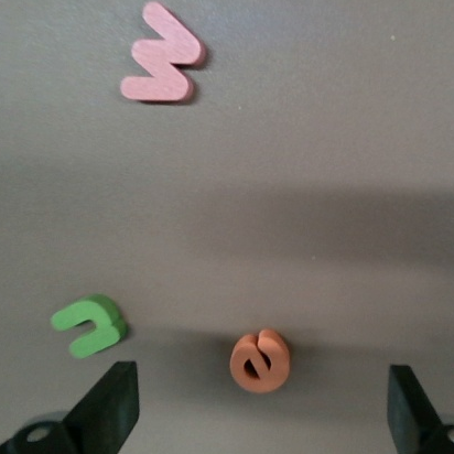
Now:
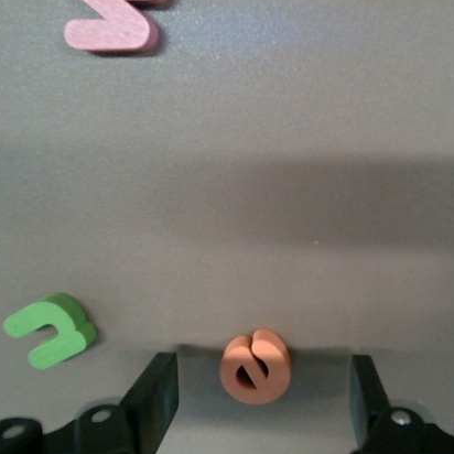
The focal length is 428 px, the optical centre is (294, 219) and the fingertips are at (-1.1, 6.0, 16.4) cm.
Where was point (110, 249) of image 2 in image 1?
[143, 258]
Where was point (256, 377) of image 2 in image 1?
[261, 369]
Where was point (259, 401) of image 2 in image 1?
[262, 390]
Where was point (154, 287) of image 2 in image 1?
[178, 291]
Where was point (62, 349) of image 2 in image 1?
[98, 342]
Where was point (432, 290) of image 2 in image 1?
[408, 299]
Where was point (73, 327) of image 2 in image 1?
[109, 323]
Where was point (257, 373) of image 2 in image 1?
[261, 365]
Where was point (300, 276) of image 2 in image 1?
[300, 284]
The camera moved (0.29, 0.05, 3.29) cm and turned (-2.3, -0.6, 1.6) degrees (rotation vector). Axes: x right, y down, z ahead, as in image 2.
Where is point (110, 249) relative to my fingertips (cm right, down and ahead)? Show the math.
In image 1: (143, 258)
Lens distortion: small
Corrected for the turn = (143, 258) rotated by (2.3, 0.6, -1.6) degrees = (149, 245)
Parallax in x = 149 - 110 = 39 px
Pixels from centre = 149 - 294 = -145 px
Depth = (focal length * move right - pixels from centre * move ahead) / parallax = (428 * 0.29 - (-145) * 3.29) / 39 = (124.12 - (-477.05)) / 39 = 601.17 / 39 = 15.4 cm
Right of the camera = (x - centre x) * depth / focal length = (110 - 294) * 15.4 / 428 = -6.6 cm
Down from the camera = (y - centre y) * depth / focal length = (249 - 219) * 15.4 / 428 = 1.1 cm
From the fingertips = (right, down, depth) - fingertips = (-6.6, 1.1, 15.4) - (-1.1, 6.0, 16.4) = (-5.5, -4.9, -1.0) cm
If I closed now, would that point be between the fingertips? no
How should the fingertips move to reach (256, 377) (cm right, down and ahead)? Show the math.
In image 1: (261, 369)
Lens distortion: small
Corrected for the turn = (261, 369) rotated by (2.3, 0.6, -1.6) degrees = (270, 351)
Parallax in y = 351 - 377 = -26 px
Pixels from centre = 351 - 219 = 132 px
Depth = (focal length * move down - pixels from centre * move ahead) / parallax = (428 * 0.05 - 132 * 3.29) / (-26) = (21.4 - 434.28) / (-26) = -412.88 / (-26) = 15.9 cm
Right of the camera = (x - centre x) * depth / focal length = (256 - 294) * 15.9 / 428 = -1.4 cm
Down from the camera = (y - centre y) * depth / focal length = (377 - 219) * 15.9 / 428 = 5.9 cm
From the fingertips = (right, down, depth) - fingertips = (-1.4, 5.9, 15.9) - (-1.1, 6.0, 16.4) = (-0.3, -0.1, -0.5) cm
If I closed now, would that point be between the fingertips? yes
